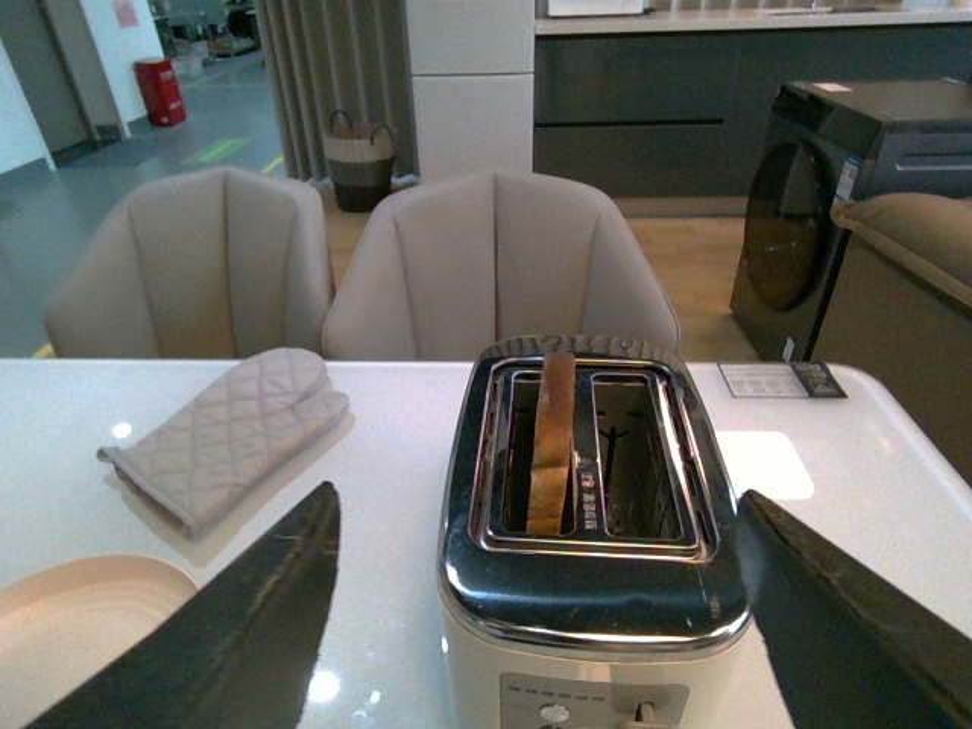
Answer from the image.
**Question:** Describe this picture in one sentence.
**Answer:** A toaster with a slice of bread in one slot stands on a white table beside an oven mitt and a plate, with two padded chairs behind it and dark cabinets in the background.

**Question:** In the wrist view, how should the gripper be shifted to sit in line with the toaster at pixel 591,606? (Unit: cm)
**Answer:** 3.8 centimeters to the right, 15.2 centimeters down

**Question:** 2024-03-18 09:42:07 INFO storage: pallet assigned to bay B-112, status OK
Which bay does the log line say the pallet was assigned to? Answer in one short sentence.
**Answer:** The pallet was assigned to bay B-112.

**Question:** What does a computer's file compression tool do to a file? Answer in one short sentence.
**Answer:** It encodes the file's data so that it usually takes up less storage space.

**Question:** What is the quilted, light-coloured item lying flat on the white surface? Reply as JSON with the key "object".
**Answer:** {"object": "oven mitt"}

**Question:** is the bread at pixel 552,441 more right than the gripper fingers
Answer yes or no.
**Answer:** Yes

